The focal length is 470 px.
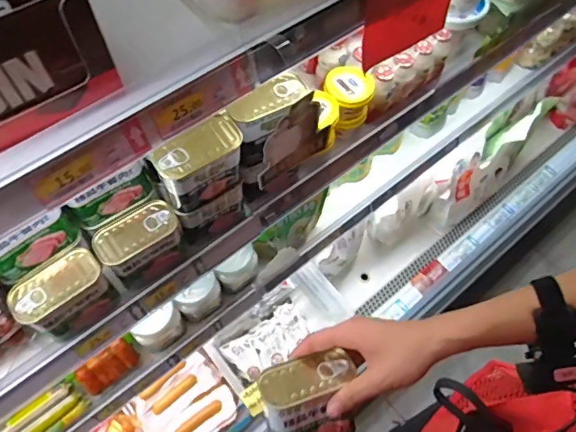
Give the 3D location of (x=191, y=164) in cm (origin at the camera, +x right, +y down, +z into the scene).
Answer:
(-10.4, -5.5, 49.8)

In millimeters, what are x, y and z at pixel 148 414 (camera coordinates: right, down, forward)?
(-308, 436, 1022)

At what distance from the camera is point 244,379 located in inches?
41.95

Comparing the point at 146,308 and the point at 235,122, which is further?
the point at 146,308

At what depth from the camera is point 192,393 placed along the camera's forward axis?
3.446ft

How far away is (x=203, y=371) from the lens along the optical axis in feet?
3.549

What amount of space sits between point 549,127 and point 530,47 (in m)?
0.467

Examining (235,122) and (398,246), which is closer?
(235,122)

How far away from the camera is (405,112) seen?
0.760 meters

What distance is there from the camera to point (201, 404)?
1.041 metres

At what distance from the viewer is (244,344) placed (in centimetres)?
109.9

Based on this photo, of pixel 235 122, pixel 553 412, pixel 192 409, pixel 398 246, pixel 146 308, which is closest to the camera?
pixel 553 412

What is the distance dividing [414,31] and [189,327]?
0.640 m

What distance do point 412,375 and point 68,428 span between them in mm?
643

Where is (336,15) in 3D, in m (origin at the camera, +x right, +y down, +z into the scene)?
(0.047, -0.197, 0.459)

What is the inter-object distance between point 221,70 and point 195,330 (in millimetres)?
612

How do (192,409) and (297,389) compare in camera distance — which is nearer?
(297,389)

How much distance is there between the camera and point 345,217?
1.010 meters

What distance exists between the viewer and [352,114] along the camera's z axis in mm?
696

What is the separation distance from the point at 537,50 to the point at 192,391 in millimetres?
1214

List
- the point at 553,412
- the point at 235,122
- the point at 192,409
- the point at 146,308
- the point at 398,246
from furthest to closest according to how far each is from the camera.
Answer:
the point at 398,246, the point at 192,409, the point at 146,308, the point at 235,122, the point at 553,412

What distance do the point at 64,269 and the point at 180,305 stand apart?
30.0 centimetres

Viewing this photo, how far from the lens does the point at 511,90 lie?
126.1 cm
